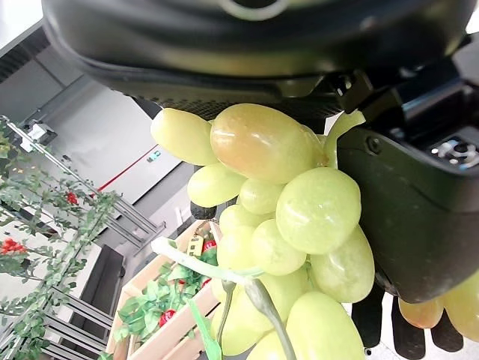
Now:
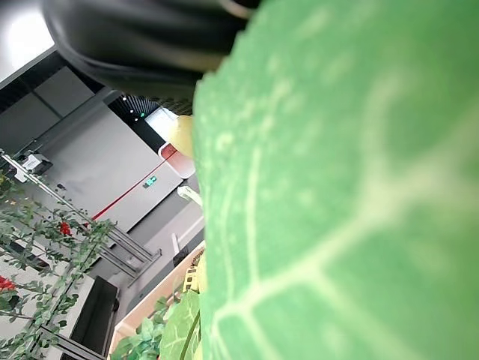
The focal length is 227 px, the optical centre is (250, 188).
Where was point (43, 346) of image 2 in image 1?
[55, 304]
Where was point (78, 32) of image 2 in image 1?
on the gripper
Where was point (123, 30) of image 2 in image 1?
on the gripper
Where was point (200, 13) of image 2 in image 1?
on the gripper
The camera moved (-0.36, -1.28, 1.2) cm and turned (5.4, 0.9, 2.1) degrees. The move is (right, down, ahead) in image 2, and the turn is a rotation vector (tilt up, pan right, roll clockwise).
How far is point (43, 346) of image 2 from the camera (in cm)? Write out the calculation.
In image 1: (55, 304)
Lens distortion: small
Corrected for the turn = (55, 304) rotated by (-5.4, -0.9, -2.1) degrees = (42, 342)
Disparity in y = 342 - 346 = -4 px, too small to triangulate
Depth: about 84.5 cm
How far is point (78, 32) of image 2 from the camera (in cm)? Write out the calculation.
In image 1: it moves with the camera, so can't triangulate
Depth: about 5.7 cm
